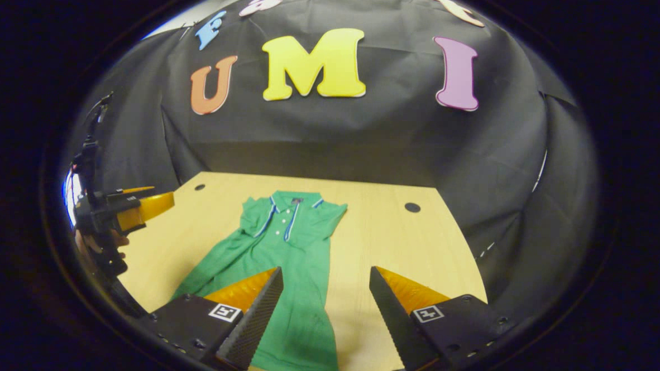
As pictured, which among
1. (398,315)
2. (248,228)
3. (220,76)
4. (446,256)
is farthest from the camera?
(220,76)

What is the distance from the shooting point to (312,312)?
240 millimetres

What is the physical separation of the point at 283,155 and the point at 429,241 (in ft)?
1.891

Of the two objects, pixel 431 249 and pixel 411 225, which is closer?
pixel 431 249

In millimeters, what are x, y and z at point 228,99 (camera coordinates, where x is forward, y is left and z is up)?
(533, 390, 385)

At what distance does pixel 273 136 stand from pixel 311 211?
331mm

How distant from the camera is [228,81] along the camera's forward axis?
0.493m

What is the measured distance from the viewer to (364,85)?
43.9 centimetres

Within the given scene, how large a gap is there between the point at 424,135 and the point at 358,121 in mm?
218

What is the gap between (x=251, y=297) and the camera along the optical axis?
0.278 ft

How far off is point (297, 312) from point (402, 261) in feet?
0.832

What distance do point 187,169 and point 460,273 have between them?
4.116ft

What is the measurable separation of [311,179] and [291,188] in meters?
0.097

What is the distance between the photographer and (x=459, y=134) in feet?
1.457

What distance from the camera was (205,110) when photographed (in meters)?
0.568

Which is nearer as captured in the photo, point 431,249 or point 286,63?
point 431,249

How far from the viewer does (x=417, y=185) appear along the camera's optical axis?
2.089 feet

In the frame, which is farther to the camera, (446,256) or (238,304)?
(446,256)

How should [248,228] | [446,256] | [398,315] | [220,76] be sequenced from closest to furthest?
1. [398,315]
2. [446,256]
3. [248,228]
4. [220,76]

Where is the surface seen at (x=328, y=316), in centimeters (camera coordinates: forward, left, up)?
(23.4, 0.3, -26.2)

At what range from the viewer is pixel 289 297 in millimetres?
267

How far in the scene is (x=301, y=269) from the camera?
1.085ft

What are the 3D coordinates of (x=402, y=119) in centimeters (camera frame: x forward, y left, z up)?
(47.4, -21.8, 22.8)
